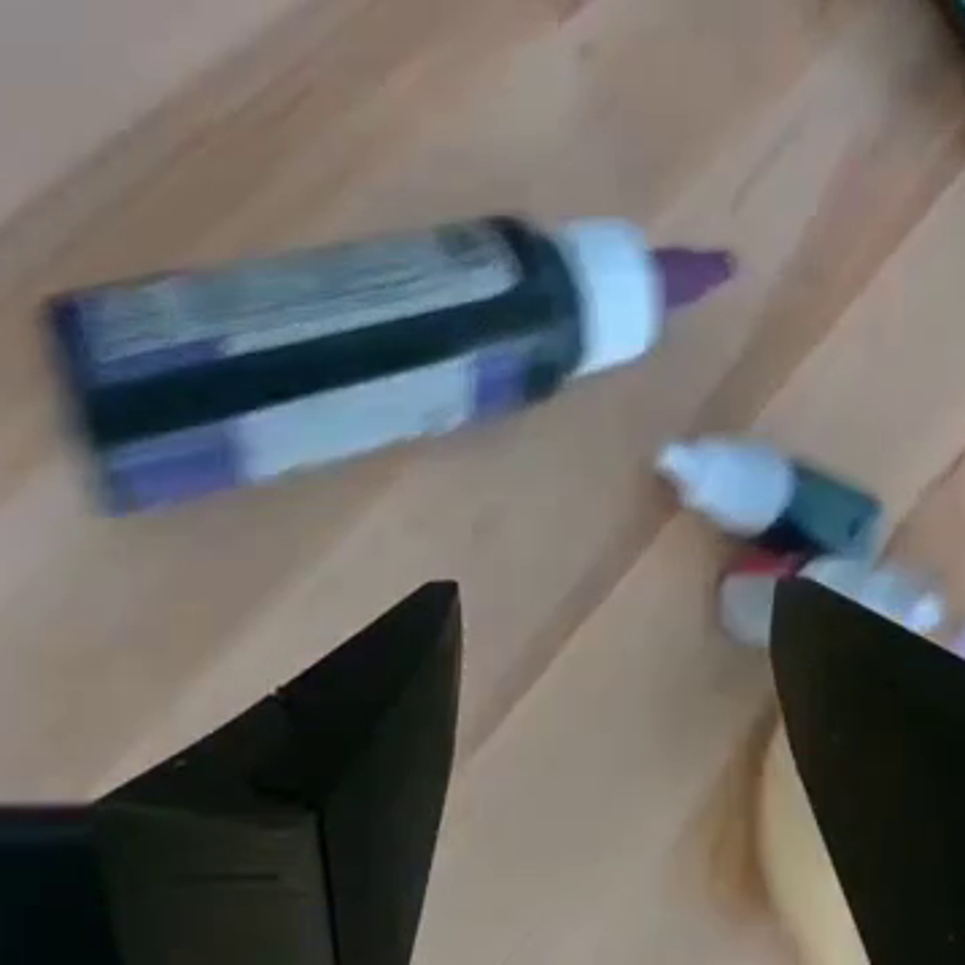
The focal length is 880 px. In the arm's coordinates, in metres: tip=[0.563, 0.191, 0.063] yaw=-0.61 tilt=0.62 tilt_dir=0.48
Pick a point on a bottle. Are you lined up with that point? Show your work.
Bottle: at (254, 367)
Spot straight below the gripper: (504, 629)
Offset right in the image ≈ -0.048 m
Offset up in the image ≈ 0.036 m
Image right, in the arm's axes = (cos(yaw), sin(yaw)) = (cos(-0.61), sin(-0.61)) = (0.820, -0.573)
Image up, in the arm's axes = (-sin(yaw), cos(yaw)) = (0.573, 0.820)
Move = offset right · image right + offset up · image up = -0.048 · (0.820, -0.573) + 0.036 · (0.573, 0.820) = (-0.019, 0.057) m
New position = tip + move = (0.563, 0.191) + (-0.019, 0.057) = (0.544, 0.248) m
Length of the move = √((-0.019)² + 0.057²) = 0.060 m
Lined up (within 0.02 m)? 0.060 ≥ 0.02, so no
